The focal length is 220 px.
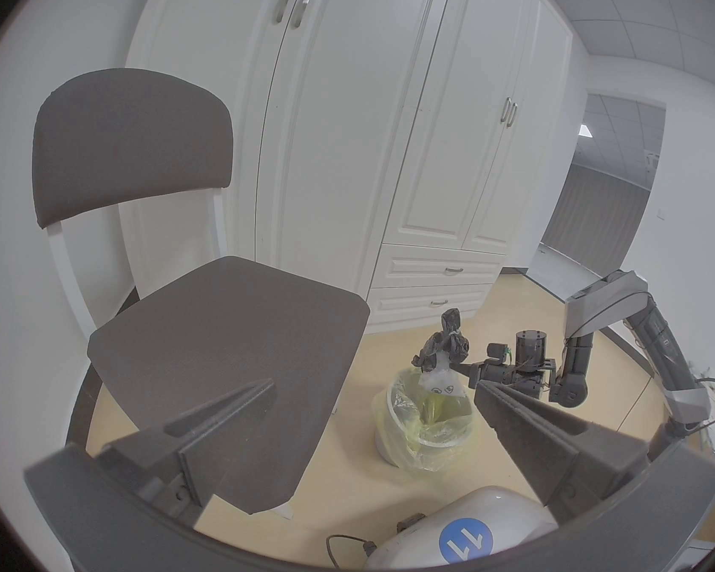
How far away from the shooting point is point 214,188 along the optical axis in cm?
41.2

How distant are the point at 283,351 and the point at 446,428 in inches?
15.49

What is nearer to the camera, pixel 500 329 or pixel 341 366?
pixel 341 366

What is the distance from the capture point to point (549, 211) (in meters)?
1.861

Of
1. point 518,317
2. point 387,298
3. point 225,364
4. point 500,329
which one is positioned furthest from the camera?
point 518,317

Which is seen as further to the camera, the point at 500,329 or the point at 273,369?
the point at 500,329

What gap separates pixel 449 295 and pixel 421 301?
0.591 ft

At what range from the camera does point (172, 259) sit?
0.522 meters

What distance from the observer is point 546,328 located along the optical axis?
131.9 centimetres

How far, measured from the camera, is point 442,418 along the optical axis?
21.04 inches

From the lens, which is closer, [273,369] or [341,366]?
[273,369]

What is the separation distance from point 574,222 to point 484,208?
585.1cm

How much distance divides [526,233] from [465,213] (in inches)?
69.41

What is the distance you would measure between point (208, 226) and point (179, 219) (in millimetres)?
86

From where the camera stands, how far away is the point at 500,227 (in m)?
0.901

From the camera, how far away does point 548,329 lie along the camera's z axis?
4.287 feet

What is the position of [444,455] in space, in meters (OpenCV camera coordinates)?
(0.177, 0.364, 0.379)

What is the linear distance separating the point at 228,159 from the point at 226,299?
29.8cm

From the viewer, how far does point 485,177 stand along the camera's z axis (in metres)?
0.716

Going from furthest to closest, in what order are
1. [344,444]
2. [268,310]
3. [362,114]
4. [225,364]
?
[344,444]
[362,114]
[268,310]
[225,364]

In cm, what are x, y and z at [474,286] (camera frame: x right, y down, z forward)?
(62.1, 0.5, 107.4)

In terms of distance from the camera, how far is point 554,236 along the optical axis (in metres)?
4.290

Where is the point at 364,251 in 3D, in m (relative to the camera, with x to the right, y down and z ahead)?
(0.023, -0.115, 0.734)
